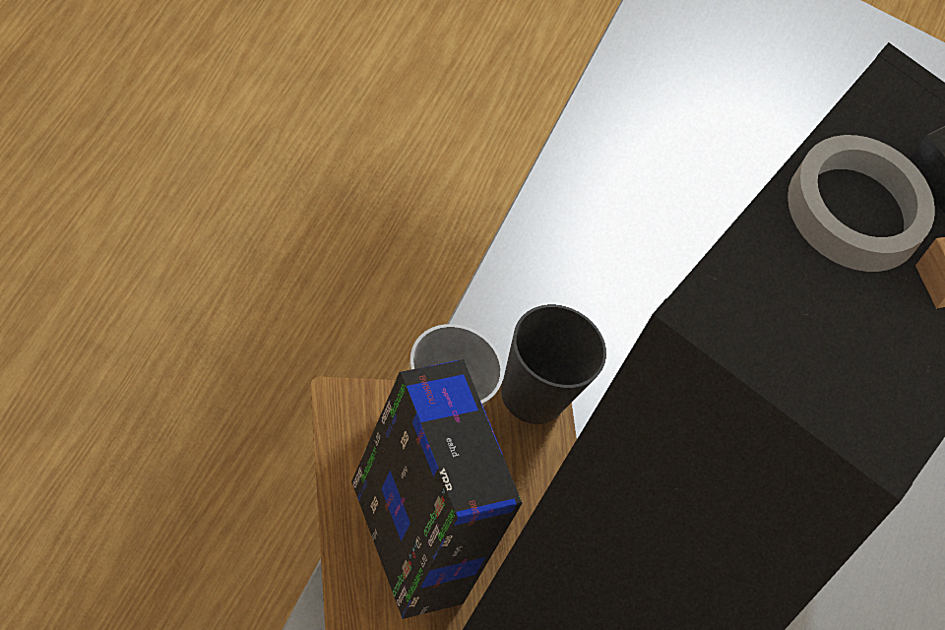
Input: For this image, is the camera closer to the box located at <434, 488> or not, when compared with the cup located at <554, 358>?
Output: yes
Input: For this image, is the camera closer to point <407, 540> or not, when compared with point <640, 125>?
Output: yes
Input: For this image, is the camera closer to point <566, 356> or not, when compared with point <442, 464>?
Output: no
